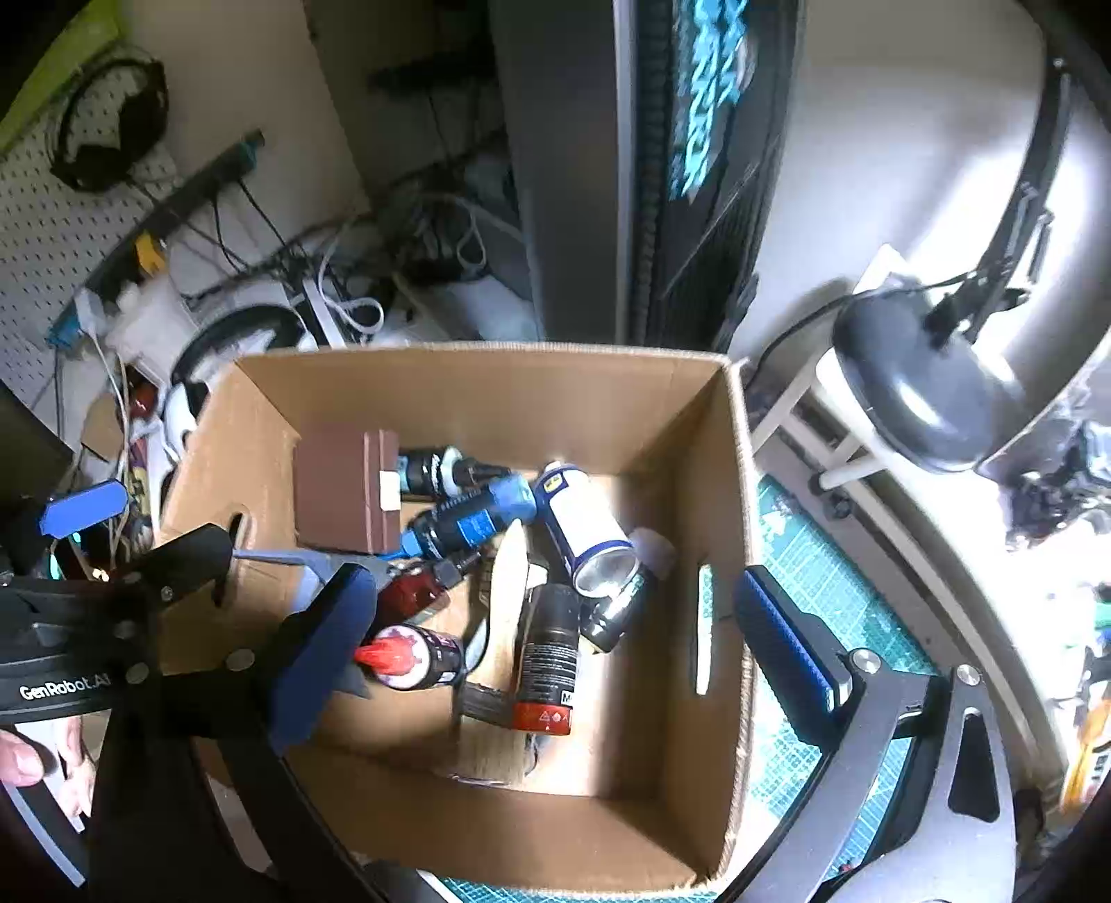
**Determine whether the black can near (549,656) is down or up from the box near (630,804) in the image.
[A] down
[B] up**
B

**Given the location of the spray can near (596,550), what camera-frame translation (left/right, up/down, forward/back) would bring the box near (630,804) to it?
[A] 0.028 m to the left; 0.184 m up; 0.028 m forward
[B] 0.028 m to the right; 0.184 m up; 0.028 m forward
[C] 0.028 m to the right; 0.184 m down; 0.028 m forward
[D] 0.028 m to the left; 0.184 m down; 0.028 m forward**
A

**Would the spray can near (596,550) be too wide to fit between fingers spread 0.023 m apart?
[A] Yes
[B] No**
A

